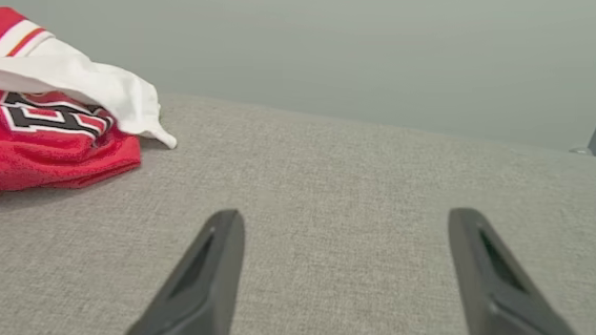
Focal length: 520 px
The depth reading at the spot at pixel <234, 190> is 29.9 cm.
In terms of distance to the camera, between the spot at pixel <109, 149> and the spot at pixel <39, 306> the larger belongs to the spot at pixel <109, 149>.
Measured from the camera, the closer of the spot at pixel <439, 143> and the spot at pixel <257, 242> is the spot at pixel <257, 242>.
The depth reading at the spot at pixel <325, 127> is 40.1 cm.
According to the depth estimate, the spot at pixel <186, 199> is 28.9 cm from the camera.
